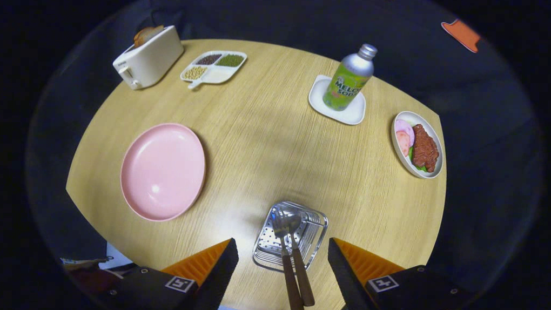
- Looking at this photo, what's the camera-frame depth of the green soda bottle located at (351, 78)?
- 25.7 centimetres from the camera.
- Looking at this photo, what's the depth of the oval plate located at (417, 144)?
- 33.0 centimetres from the camera.
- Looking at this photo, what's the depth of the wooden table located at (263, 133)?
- 34.1 centimetres from the camera.
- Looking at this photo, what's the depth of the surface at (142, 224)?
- 25.3 centimetres from the camera.
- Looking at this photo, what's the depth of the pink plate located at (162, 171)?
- 29.4 centimetres from the camera.
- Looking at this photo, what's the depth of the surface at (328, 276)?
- 23.7 centimetres from the camera.
